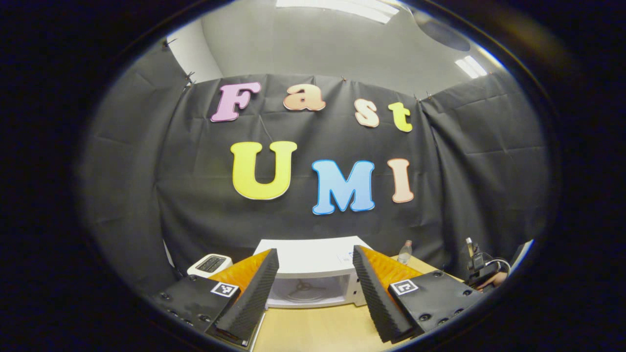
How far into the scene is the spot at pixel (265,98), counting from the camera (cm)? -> 82.1cm
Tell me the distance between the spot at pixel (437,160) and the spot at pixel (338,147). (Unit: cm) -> 82.1cm
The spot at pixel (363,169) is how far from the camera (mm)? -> 870mm
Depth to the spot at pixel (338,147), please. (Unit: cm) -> 85.2cm
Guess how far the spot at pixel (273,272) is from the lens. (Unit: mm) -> 122mm
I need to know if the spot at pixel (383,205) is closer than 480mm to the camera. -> no
